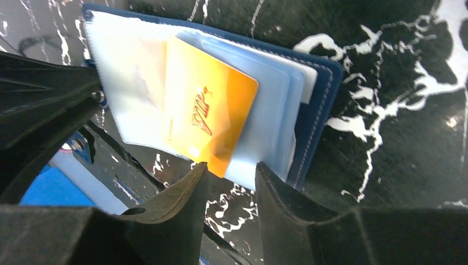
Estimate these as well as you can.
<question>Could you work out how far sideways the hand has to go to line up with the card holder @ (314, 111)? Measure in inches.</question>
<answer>That's 1.8 inches to the right.</answer>
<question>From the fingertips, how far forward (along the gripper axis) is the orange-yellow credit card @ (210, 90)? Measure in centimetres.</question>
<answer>It's 2.1 centimetres.</answer>
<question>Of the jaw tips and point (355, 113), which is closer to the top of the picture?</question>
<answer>Point (355, 113) is closer to the top edge than the jaw tips.</answer>
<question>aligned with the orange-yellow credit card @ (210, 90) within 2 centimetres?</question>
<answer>No</answer>
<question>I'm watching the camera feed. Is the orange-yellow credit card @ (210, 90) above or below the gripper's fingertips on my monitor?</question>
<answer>The orange-yellow credit card @ (210, 90) appears above the gripper's fingertips in the 2D image.</answer>
